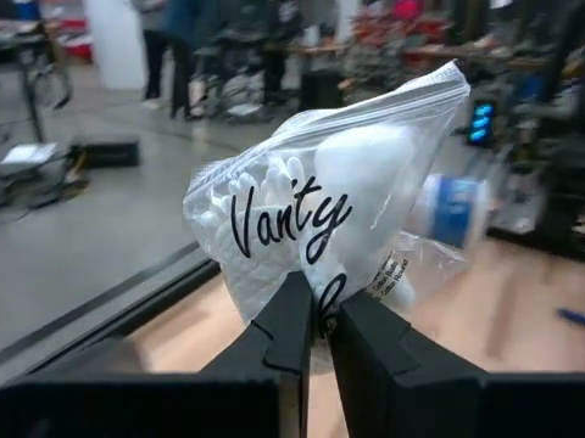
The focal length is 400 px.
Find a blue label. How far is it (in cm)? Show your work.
Location: (456, 195)
Opposite edges: (435, 208), (471, 216)
Span in pixels = √((471 - 435)² + (216 - 208)²) = 37 px
True span ≈ 4.7 cm
Depth = focal length × true span / span in pixels = 400 × 4.7 / 37 = 50.8 cm
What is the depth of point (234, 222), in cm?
11.7
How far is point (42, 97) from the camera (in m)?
2.956
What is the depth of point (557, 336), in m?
0.431
